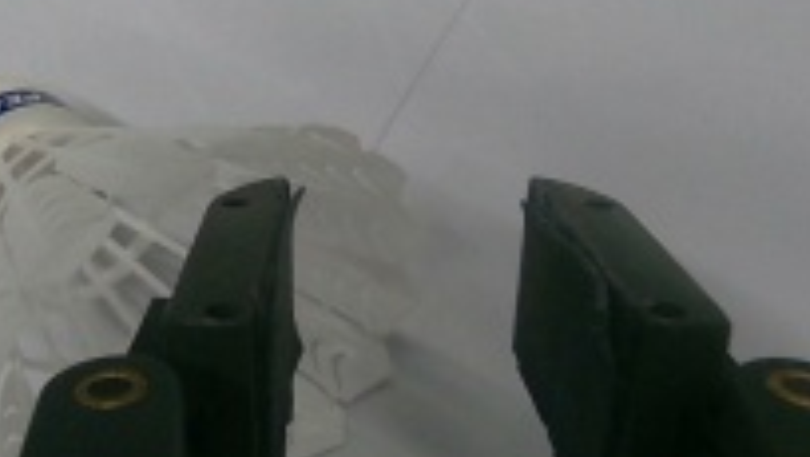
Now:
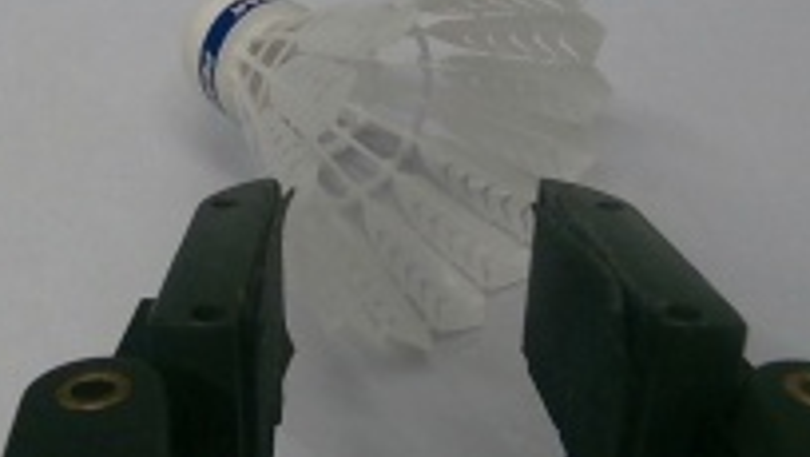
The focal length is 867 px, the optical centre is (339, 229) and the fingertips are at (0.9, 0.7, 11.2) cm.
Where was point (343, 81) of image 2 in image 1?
[97, 213]
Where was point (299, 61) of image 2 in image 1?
[50, 183]
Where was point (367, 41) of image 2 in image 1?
[136, 180]
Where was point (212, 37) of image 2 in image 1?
out of view
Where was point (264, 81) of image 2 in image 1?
[3, 200]
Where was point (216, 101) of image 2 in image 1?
out of view
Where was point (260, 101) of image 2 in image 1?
out of view
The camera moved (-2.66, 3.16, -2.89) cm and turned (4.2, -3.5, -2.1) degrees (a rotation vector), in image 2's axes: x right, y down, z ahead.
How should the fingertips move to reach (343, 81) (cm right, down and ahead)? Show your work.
Match in image 1: (97, 213)
Lens distortion: small
Without the rotation = (97, 213) rotated by (-4.2, 3.5, 2.1) degrees = (153, 269)
Disparity in x = 153 - 343 = -190 px
Pixels from centre = 153 - 339 = -186 px
Depth = (focal length * move right - pixels from centre * move ahead) / disparity = (867 * (-2.66) - (-186) * (-2.89)) / (-190) = (-2306.22 - 537.54) / (-190) = -2843.76 / (-190) = 15.0 cm
Right of the camera = (x - centre x) * depth / focal length = (343 - 339) * 15.0 / 867 = 0.1 cm
Down from the camera = (y - centre y) * depth / focal length = (81 - 229) * 15.0 / 867 = -2.6 cm
From the fingertips = (right, down, depth) - fingertips = (0.1, -2.6, 15.0) - (0.9, 0.7, 11.2) = (-0.8, -3.3, 3.8) cm
Is that point where the fingertips would close? no
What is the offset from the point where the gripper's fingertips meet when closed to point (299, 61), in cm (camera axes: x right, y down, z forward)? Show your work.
Match in image 1: (50, 183)
Lens distortion: small
Without the rotation = (50, 183) rotated by (-4.2, 3.5, 2.1) degrees = (109, 237)
Disparity in x = 109 - 299 = -190 px
Pixels from centre = 109 - 339 = -230 px
Depth = (focal length * move right - pixels from centre * move ahead) / disparity = (867 * (-2.66) - (-230) * (-2.89)) / (-190) = (-2306.22 - 664.7) / (-190) = -2970.92 / (-190) = 15.6 cm
Right of the camera = (x - centre x) * depth / focal length = (299 - 339) * 15.6 / 867 = -0.7 cm
Down from the camera = (y - centre y) * depth / focal length = (61 - 229) * 15.6 / 867 = -3.0 cm
From the fingertips = (right, down, depth) - fingertips = (-0.7, -3.0, 15.6) - (0.9, 0.7, 11.2) = (-1.6, -3.7, 4.4) cm
Is that point where the fingertips would close? no
